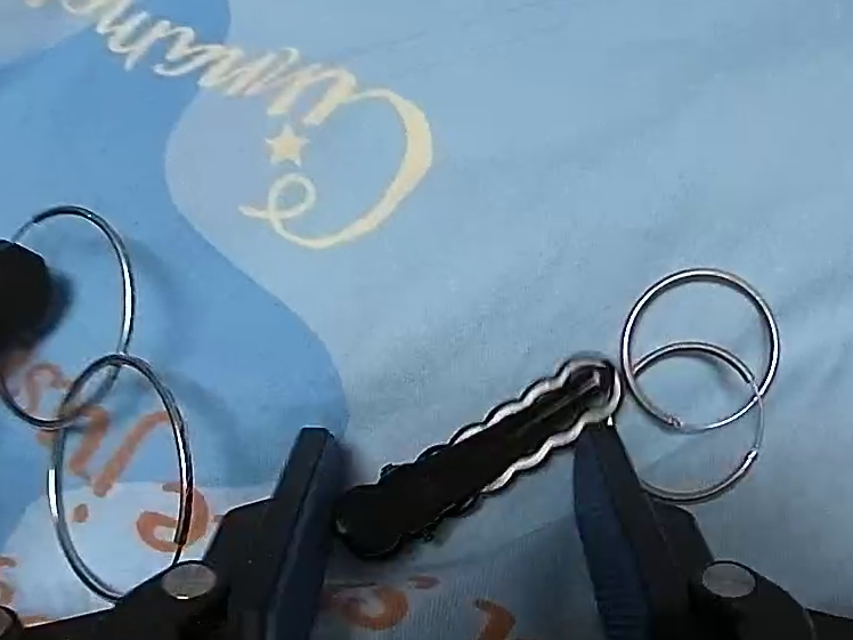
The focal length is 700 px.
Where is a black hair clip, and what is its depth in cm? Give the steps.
Pixel: (479, 454)
Edge pixels: (342, 543), (617, 367)
Size in the image = sqrt((617 - 342)^2 + (543 - 367)^2) = 326 px
Physical size: about 5.2 cm
Depth = focal length * physical size / size in the image = 700 * 5.2 / 326 = 11.2 cm
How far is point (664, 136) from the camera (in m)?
0.131
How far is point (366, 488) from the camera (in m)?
0.105
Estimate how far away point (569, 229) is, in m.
0.122
